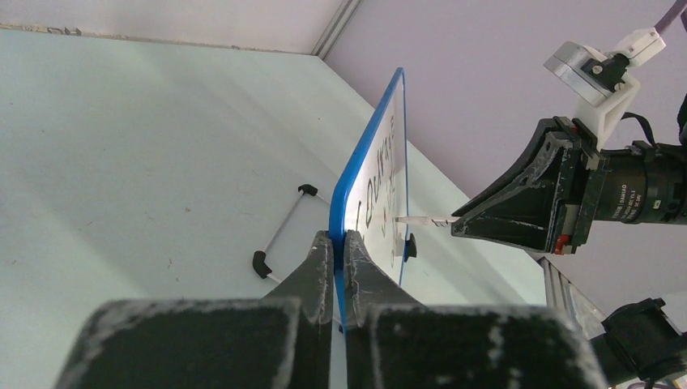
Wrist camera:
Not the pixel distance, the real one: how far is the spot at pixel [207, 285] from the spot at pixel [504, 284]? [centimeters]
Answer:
approximately 50 centimeters
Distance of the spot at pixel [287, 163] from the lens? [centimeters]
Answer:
approximately 45 centimeters
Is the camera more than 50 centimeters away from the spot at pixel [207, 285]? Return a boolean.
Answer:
false
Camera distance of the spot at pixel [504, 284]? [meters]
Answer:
approximately 0.59 meters
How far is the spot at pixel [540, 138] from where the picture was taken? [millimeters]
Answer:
approximately 283 millimeters
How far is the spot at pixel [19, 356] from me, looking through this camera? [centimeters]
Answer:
approximately 18 centimeters
